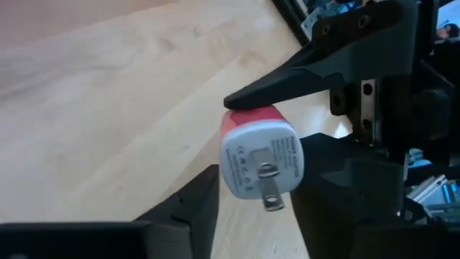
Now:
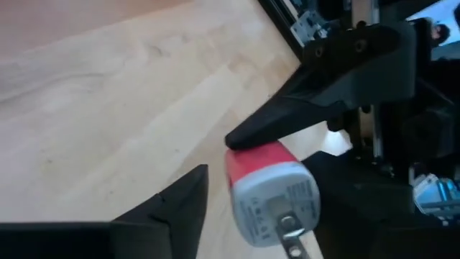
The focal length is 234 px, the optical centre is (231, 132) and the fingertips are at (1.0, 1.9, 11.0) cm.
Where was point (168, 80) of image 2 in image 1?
[178, 75]
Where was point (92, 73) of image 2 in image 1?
[101, 66]
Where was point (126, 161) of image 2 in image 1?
[134, 158]
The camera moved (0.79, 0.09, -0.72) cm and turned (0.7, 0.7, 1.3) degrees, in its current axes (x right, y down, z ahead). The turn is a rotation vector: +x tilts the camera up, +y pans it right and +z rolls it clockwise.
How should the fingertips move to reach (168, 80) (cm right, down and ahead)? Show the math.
Match in image 1: (178, 75)
Lens distortion: small
Corrected for the turn = (178, 75) rotated by (-0.7, -0.7, -1.3) degrees = (174, 79)
Disparity in x = 174 - 168 = 6 px, too small to triangulate
Estimated depth ~ 23.9 cm
Right of the camera = (x - centre x) * depth / focal length = (168 - 231) * 23.9 / 234 = -6.4 cm
Down from the camera = (y - centre y) * depth / focal length = (80 - 132) * 23.9 / 234 = -5.3 cm
From the fingertips = (right, down, depth) - fingertips = (-6.4, -5.3, 23.9) - (1.0, 1.9, 11.0) = (-7.4, -7.2, 12.9) cm
If I closed now, would that point be between the fingertips? no
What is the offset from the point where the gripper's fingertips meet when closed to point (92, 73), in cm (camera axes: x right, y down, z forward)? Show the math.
Match in image 1: (101, 66)
Lens distortion: small
Corrected for the turn = (101, 66) rotated by (-0.7, -0.7, -1.3) degrees = (96, 72)
Disparity in x = 96 - 92 = 4 px, too small to triangulate
Estimated depth ~ 18.7 cm
Right of the camera ~ -11.3 cm
Down from the camera ~ -4.7 cm
From the fingertips = (right, down, depth) - fingertips = (-11.3, -4.7, 18.7) - (1.0, 1.9, 11.0) = (-12.3, -6.6, 7.7) cm
If I closed now, would that point be between the fingertips? no
